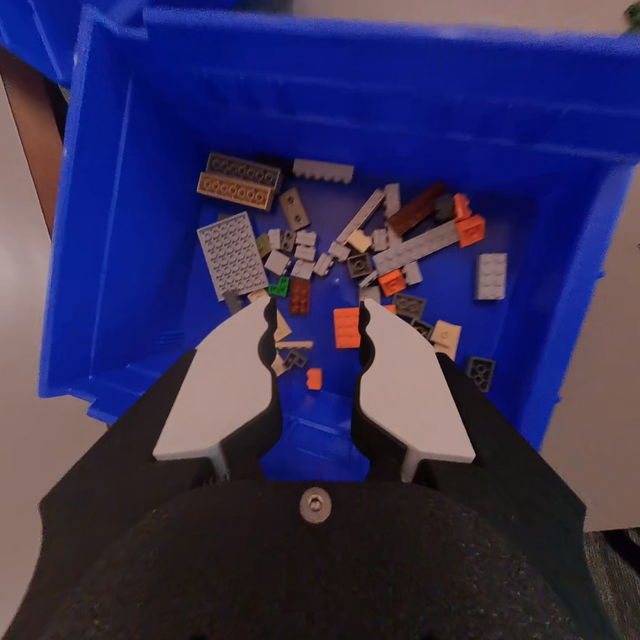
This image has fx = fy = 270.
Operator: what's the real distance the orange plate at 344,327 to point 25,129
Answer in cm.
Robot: About 28.6 cm
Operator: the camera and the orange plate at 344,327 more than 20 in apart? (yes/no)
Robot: No
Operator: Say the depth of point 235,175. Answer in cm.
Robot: About 22.2 cm
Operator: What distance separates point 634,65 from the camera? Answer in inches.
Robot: About 4.0 in
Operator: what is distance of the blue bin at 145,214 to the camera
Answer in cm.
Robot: About 19.1 cm
